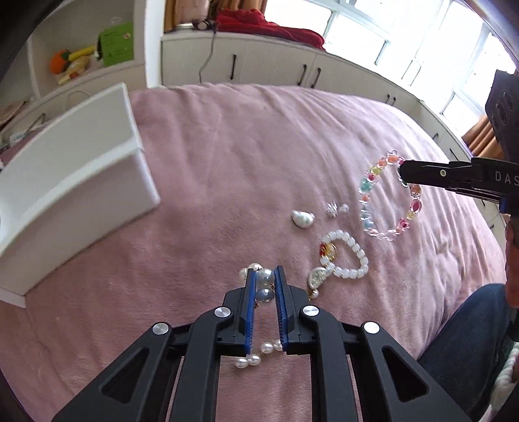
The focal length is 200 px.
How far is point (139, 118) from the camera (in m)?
0.271
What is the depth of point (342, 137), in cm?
33.3
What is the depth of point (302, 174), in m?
0.268
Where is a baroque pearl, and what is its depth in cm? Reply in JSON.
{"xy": [301, 217], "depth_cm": 22.8}
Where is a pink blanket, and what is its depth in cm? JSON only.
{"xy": [243, 156], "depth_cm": 26.5}
